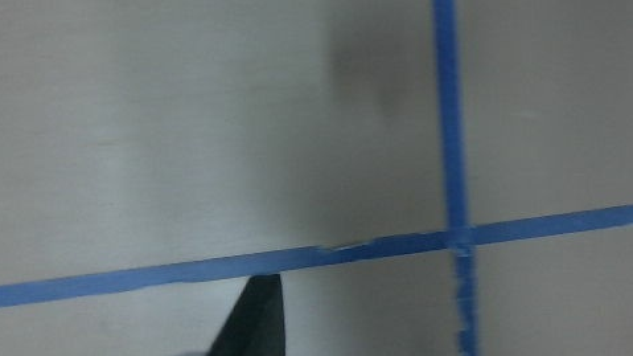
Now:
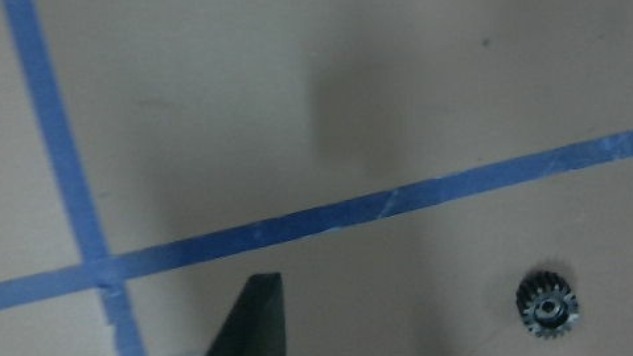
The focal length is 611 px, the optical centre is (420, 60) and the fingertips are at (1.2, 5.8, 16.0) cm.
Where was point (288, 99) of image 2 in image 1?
[617, 127]
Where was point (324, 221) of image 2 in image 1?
[628, 217]
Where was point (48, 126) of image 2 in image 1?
[447, 125]
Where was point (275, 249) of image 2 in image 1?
[585, 234]
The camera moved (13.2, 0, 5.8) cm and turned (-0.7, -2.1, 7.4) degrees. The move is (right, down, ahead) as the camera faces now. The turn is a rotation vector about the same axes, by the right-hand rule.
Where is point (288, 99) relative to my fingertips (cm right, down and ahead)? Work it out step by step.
Same point in image 1: (617, 127)
Lens distortion: small
Corrected for the turn = (617, 127) rotated by (0.7, 2.1, -7.4) degrees = (648, 93)
Disparity in x = 648 − 288 = 360 px
Pixels from centre = 648 − 420 = 228 px
Depth = (focal length × move right − pixels from centre × move ahead) ÷ disparity = (611 × 13.2 − 228 × 5.8) ÷ 360 = (8065.2 − 1322.4) ÷ 360 = 6742.8 ÷ 360 = 18.7 cm
Right of the camera = (x − centre x) × depth ÷ focal length = (288 − 420) × 18.7 ÷ 611 = -4.0 cm
Down from the camera = (y − centre y) × depth ÷ focal length = (99 − 60) × 18.7 ÷ 611 = 1.2 cm
From the fingertips = (right, down, depth) − fingertips = (-4.0, 1.2, 18.7) − (1.2, 5.8, 16.0) = (-5.2, -4.6, 2.7) cm
Between the fingers? no
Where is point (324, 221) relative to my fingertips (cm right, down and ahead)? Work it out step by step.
Same point in image 1: (628, 217)
Lens distortion: small
Corrected for the turn = (628, 217) rotated by (0.7, 2.1, -7.4) degrees = (671, 181)
Disparity in x = 671 − 324 = 347 px
Pixels from centre = 671 − 420 = 251 px
Depth = (focal length × move right − pixels from centre × move ahead) ÷ disparity = (611 × 13.2 − 251 × 5.8) ÷ 347 = (8065.2 − 1455.8) ÷ 347 = 6609.4 ÷ 347 = 19.0 cm
Right of the camera = (x − centre x) × depth ÷ focal length = (324 − 420) × 19.0 ÷ 611 = -3.0 cm
Down from the camera = (y − centre y) × depth ÷ focal length = (221 − 60) × 19.0 ÷ 611 = 5.0 cm
From the fingertips = (right, down, depth) − fingertips = (-3.0, 5.0, 19.0) − (1.2, 5.8, 16.0) = (-4.2, -0.8, 3.0) cm
Between the fingers? no
